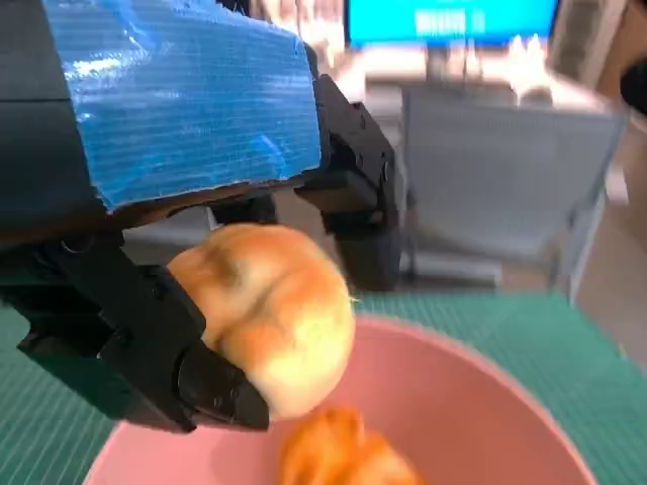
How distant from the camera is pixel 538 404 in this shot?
30.0cm

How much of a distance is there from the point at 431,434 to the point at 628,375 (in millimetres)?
212

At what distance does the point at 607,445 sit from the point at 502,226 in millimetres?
886

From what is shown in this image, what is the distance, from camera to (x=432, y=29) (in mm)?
1191

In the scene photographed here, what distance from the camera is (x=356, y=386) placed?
25.2 cm

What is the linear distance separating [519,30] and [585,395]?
119.7cm

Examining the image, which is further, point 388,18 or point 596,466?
point 388,18

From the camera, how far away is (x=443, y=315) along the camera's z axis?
0.388m

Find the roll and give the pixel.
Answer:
[268, 314]

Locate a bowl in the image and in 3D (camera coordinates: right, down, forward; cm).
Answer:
[475, 405], at (8.4, 8.8, 21.6)

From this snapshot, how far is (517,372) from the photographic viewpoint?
0.327 meters

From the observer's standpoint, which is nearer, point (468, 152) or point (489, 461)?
point (489, 461)

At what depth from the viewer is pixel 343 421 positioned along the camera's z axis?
22.5cm

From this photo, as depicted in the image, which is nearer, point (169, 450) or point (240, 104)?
point (240, 104)

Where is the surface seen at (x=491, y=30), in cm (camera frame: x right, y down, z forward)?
(50.6, -63.9, 117.1)

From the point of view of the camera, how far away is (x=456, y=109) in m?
0.936

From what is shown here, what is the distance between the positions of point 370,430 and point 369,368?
0.039 m

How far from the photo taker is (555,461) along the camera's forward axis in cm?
17.7

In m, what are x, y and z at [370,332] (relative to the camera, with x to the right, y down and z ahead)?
(0.030, 0.055, 0.246)
